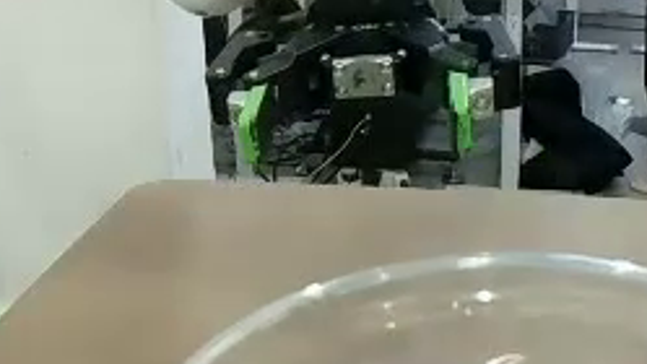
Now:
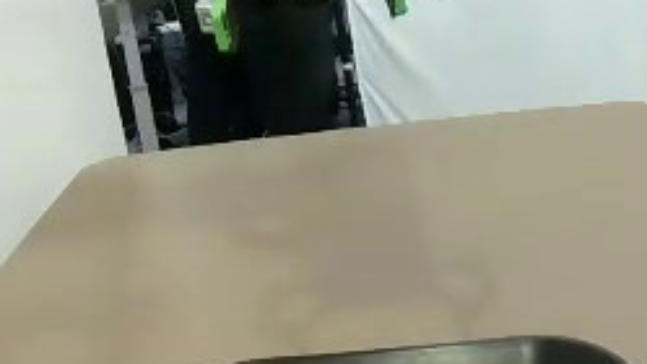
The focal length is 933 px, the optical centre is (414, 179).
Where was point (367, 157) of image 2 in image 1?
[431, 228]
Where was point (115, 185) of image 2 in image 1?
[161, 215]
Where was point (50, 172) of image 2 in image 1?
[126, 146]
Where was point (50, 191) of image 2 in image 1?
[124, 164]
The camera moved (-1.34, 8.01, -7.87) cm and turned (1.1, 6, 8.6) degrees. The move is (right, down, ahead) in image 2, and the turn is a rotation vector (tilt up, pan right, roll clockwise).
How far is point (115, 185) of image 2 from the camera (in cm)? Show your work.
Match in image 1: (161, 215)
Lens distortion: too large to triangulate
Estimated depth: about 83.4 cm
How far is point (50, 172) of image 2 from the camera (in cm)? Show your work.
Match in image 1: (126, 146)
Lens distortion: too large to triangulate
Estimated depth: about 179.1 cm
